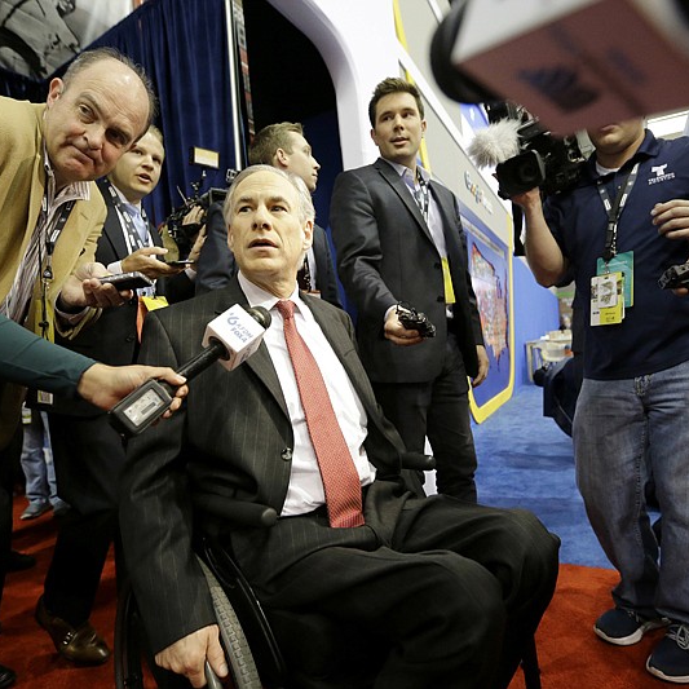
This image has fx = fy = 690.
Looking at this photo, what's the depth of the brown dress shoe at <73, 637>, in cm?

Approx. 194.9 cm.

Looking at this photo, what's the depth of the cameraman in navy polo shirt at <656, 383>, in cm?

Approx. 177.6 cm.

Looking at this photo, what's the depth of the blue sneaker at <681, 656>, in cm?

Approx. 170.3 cm.

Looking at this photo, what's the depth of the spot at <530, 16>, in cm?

Approx. 51.7 cm.

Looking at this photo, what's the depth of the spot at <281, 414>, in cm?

Approx. 138.0 cm.

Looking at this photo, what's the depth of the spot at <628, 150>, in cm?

Approx. 187.2 cm.

